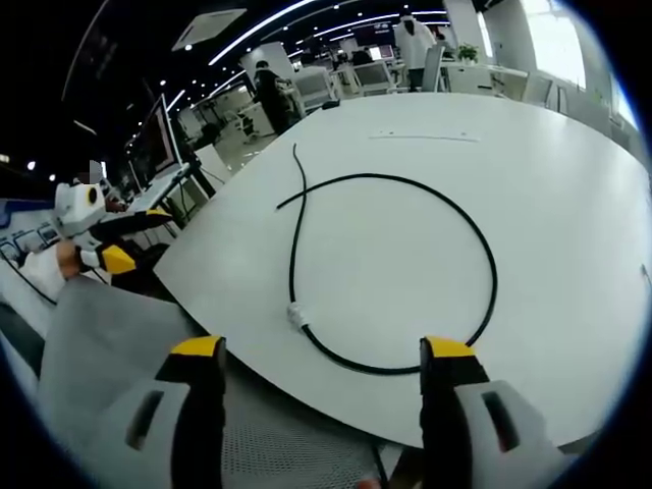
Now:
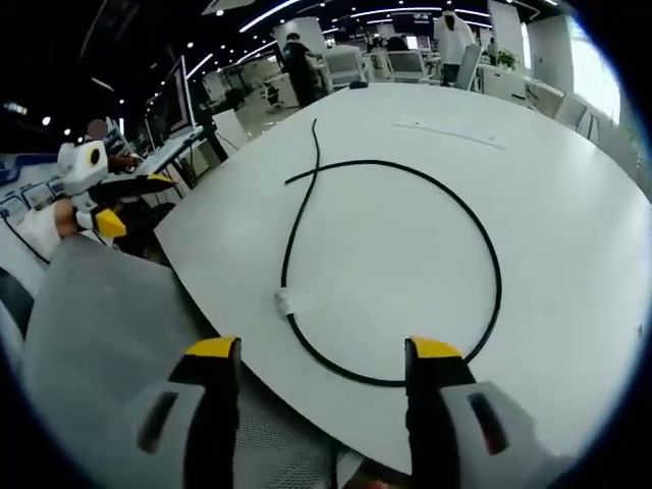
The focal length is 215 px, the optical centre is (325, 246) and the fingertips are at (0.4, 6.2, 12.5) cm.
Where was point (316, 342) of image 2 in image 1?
[332, 346]
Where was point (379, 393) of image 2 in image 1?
[398, 381]
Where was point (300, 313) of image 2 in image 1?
[313, 323]
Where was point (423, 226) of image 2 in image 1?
[415, 228]
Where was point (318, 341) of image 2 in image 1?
[334, 345]
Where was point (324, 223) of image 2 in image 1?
[321, 240]
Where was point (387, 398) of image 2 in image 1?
[405, 385]
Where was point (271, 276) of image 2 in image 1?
[279, 294]
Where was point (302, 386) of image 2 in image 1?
[325, 389]
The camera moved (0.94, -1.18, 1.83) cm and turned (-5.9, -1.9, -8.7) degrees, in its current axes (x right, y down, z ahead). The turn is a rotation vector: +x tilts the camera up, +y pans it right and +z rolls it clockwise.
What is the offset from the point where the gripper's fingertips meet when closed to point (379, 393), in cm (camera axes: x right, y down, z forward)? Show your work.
Same point in image 1: (398, 381)
Lens distortion: large, but it has little effect on this depth
With the camera's turn undone = (398, 381) rotated by (5.9, 1.9, 8.7) degrees = (383, 362)
Shift in y = 362 - 393 = -31 px
Pixels from centre = 362 - 246 = 116 px
Depth = (focal length × move down - pixels from centre × move ahead) / shift = (215 × (-1.18) - 116 × 1.83) / (-31) = (-253.7 - 212.28) / (-31) = -465.98 / (-31) = 15.0 cm
Right of the camera ≈ 4.6 cm
Down from the camera ≈ 12.8 cm
From the fingertips = (right, down, depth) - fingertips = (4.6, 12.8, 15.0) - (0.4, 6.2, 12.5) = (4.2, 6.6, 2.5) cm
Between the fingers? no
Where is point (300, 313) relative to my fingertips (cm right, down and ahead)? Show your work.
Same point in image 1: (313, 323)
Lens distortion: small
With the camera's turn undone = (313, 323) rotated by (5.9, 1.9, 8.7) degrees = (311, 297)
Shift in y = 297 - 313 = -16 px
Pixels from centre = 297 - 246 = 51 px
Depth = (focal length × move down - pixels from centre × move ahead) / shift = (215 × (-1.18) - 51 × 1.83) / (-16) = (-253.7 - 93.33) / (-16) = -347.03 / (-16) = 21.7 cm
Right of the camera ≈ -2.6 cm
Down from the camera ≈ 7.1 cm
From the fingertips = (right, down, depth) - fingertips = (-2.6, 7.1, 21.7) - (0.4, 6.2, 12.5) = (-3.0, 0.9, 9.2) cm
Between the fingers? no
